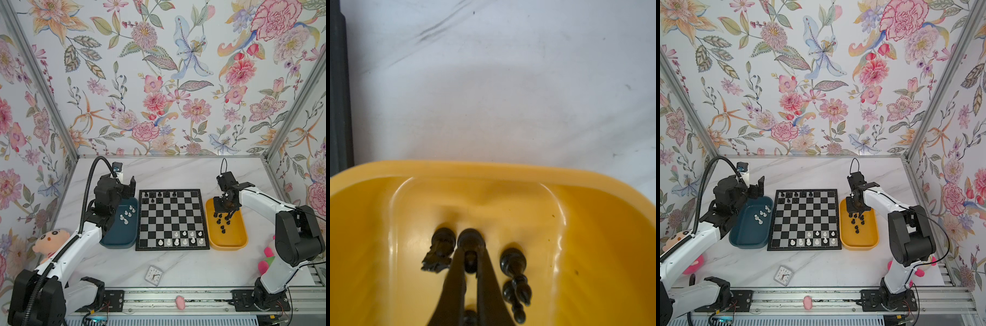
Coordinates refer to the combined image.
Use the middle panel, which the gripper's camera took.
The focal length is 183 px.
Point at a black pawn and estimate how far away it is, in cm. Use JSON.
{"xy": [470, 239], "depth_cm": 13.0}
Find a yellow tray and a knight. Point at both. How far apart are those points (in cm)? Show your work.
Yellow tray: pixel (610, 225), depth: about 9.5 cm
Knight: pixel (439, 251), depth: about 11.6 cm
Gap across the image: about 9.5 cm
Depth gap = 11.6 - 9.5 = 2.1 cm
Straight-line distance = sqrt(gap across the image^2 + depth gap^2) = sqrt(9.5^2 + 2.1^2) = 9.7 cm
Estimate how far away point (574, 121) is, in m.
0.13
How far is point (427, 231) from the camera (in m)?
0.14
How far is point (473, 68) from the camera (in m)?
0.12
